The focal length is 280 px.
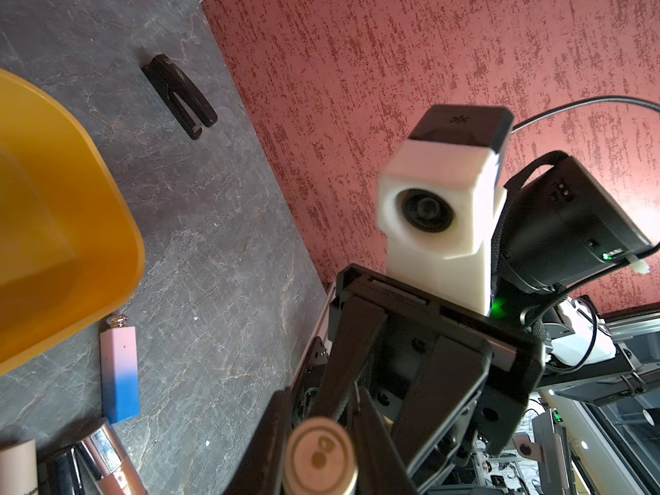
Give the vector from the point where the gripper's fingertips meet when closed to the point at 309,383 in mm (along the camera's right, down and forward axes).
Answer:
(-33, 169, 384)

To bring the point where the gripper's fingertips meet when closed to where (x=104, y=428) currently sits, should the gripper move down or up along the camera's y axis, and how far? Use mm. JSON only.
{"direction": "down", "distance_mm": 78}

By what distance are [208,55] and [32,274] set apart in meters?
0.514

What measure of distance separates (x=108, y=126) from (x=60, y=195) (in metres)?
0.120

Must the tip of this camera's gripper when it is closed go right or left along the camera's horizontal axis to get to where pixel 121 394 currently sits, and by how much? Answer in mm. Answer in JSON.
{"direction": "left", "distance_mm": 167}

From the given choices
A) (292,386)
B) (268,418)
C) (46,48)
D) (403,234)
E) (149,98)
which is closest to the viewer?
(268,418)

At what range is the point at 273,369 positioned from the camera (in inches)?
17.29

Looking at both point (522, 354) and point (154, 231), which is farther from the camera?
point (154, 231)

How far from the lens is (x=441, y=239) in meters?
0.094

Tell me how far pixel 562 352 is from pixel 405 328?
11.24 inches

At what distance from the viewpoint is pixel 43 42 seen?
0.862 feet

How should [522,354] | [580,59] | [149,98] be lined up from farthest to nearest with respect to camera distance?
[580,59], [149,98], [522,354]

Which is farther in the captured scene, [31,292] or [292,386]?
[292,386]

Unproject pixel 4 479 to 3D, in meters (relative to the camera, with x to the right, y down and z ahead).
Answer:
(-0.195, 0.130, 0.159)

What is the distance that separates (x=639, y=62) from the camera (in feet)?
1.717

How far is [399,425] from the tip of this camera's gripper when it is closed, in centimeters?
3.1

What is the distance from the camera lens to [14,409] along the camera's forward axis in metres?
0.179

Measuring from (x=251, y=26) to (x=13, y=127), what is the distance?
0.586 m

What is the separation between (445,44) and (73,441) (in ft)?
2.514

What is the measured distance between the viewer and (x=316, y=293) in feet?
2.213

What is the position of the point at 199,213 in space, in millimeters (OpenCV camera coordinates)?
(-187, -45, 392)

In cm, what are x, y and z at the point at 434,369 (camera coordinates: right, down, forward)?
(4.2, 4.5, 11.3)

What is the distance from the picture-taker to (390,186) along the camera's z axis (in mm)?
90

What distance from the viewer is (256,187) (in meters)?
0.562

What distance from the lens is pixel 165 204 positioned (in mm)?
341

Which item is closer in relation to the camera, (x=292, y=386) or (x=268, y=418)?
(x=268, y=418)

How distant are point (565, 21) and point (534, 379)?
0.691 meters
